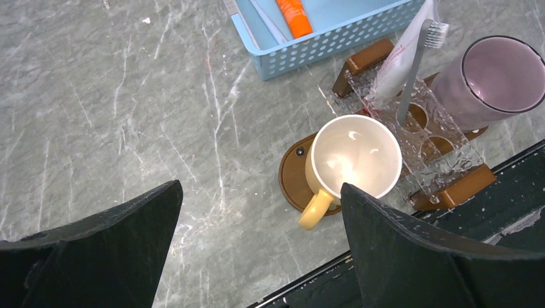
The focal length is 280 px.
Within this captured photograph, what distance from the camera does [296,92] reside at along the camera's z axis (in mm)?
400

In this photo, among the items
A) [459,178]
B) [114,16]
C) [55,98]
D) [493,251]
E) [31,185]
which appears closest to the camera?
[493,251]

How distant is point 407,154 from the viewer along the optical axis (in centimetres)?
29.3

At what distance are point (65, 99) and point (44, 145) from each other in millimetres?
70

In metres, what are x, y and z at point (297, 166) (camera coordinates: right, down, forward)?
(0.032, 0.013, 0.347)

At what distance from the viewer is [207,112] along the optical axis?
0.391 metres

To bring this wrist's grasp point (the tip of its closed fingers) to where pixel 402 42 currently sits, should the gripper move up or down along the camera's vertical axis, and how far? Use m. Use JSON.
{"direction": "up", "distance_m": 0.122}

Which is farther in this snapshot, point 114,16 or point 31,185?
point 114,16

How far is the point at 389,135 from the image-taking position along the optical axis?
0.820 feet

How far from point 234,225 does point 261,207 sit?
1.63 inches

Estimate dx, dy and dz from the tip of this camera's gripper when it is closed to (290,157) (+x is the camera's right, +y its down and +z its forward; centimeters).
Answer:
(3.0, -1.5, 20.1)

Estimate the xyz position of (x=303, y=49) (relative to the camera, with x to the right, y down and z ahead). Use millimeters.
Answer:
(40, -137, 354)

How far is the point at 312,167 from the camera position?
0.247 meters

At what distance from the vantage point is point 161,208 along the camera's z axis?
12.2 cm

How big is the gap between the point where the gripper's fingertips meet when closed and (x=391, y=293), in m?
0.081

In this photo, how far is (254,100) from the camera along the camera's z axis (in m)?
0.396

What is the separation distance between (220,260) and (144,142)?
18.9 centimetres

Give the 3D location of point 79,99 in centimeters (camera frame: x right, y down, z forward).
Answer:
(-27.6, -8.1, 39.4)

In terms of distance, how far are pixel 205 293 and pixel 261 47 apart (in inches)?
13.57

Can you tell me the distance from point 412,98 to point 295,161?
15.1 cm

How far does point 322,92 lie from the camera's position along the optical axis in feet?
1.314

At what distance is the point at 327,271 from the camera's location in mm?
344

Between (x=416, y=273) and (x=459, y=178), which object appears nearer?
(x=416, y=273)

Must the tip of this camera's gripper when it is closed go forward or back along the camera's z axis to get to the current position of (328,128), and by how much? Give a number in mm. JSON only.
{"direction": "forward", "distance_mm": 106}

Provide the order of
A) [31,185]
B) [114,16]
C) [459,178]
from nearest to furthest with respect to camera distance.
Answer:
1. [459,178]
2. [31,185]
3. [114,16]

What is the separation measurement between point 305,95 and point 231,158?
13.9 centimetres

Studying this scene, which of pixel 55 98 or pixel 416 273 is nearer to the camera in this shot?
pixel 416 273
